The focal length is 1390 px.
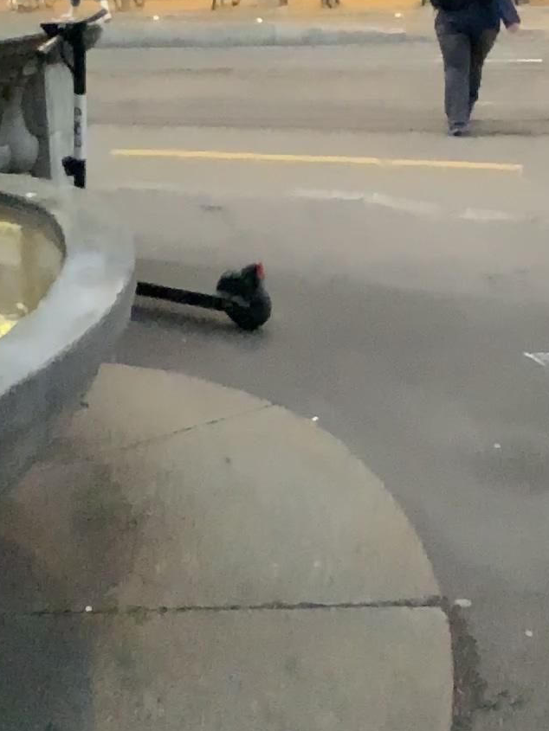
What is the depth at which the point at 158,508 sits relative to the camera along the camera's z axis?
372cm

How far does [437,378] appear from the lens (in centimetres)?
458

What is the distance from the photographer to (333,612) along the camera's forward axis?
3.20m

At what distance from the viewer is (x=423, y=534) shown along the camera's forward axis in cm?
356

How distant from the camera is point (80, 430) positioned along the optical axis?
4.21 m

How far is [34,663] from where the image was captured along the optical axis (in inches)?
118

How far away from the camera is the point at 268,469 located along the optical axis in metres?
3.94

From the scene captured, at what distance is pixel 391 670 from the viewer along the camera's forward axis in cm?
297
